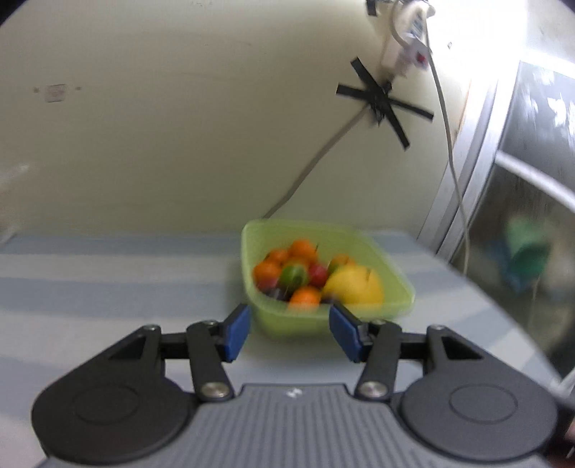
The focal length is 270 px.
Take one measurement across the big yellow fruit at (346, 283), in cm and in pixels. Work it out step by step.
Actual size ≈ 5.8 cm
Endpoints: (325, 283), (382, 285)
Size in the image = √((382 − 325)² + (285 − 283)²) = 57 px
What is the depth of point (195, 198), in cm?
37.7
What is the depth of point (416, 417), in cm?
4.6
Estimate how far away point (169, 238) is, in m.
0.372
